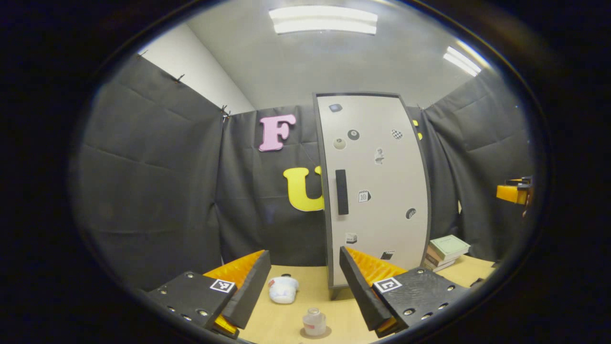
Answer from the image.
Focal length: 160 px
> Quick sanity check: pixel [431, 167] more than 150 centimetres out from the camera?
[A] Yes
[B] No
[B]
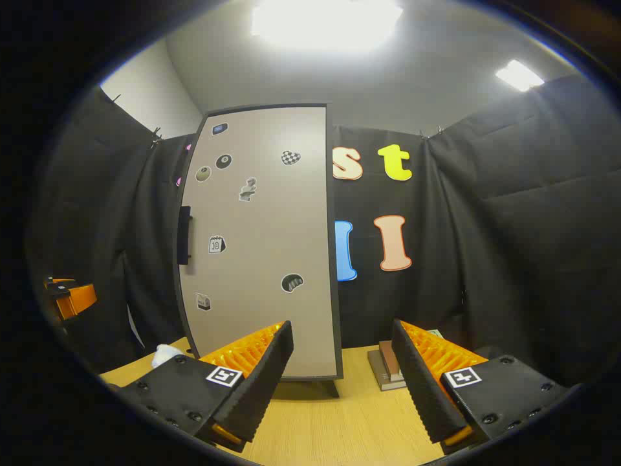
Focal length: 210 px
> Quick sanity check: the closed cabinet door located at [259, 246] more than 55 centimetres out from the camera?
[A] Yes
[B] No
[B]
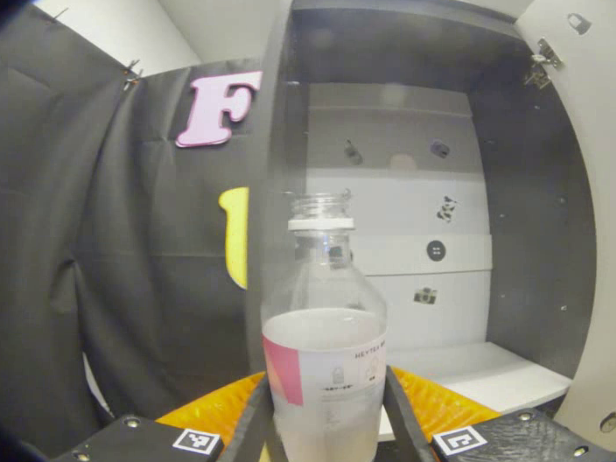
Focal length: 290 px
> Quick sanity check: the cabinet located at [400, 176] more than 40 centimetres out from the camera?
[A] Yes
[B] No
[A]
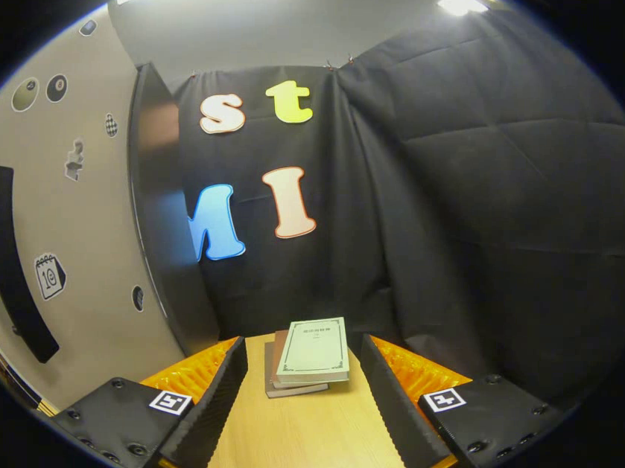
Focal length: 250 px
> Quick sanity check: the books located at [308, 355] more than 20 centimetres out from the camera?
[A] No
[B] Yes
[B]
